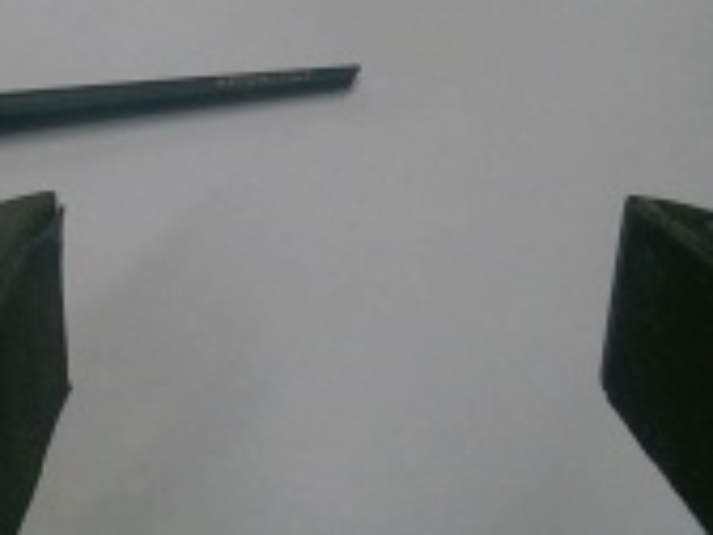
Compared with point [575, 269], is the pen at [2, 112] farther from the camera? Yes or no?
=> No.
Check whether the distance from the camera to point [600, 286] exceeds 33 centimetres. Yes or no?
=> No.
